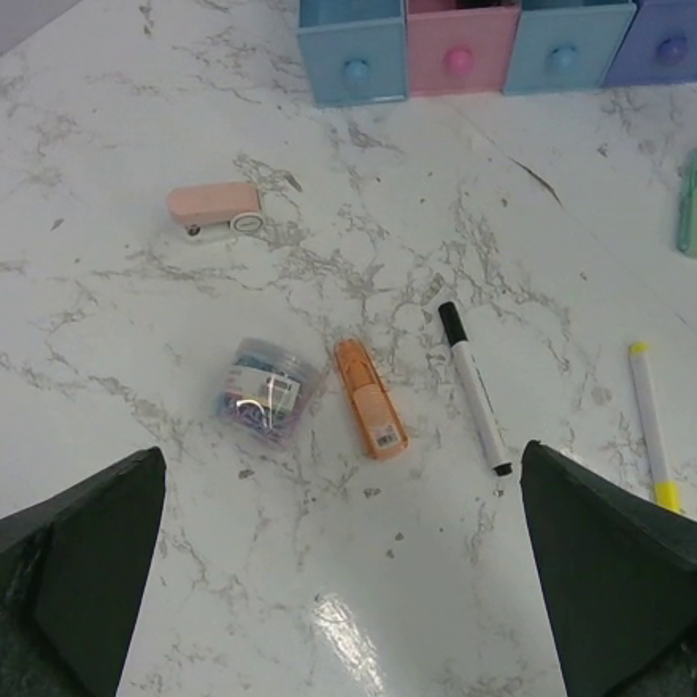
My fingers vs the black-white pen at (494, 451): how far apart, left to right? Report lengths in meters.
right 0.097 m
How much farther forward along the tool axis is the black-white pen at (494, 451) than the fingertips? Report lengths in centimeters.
roughly 14.1 cm
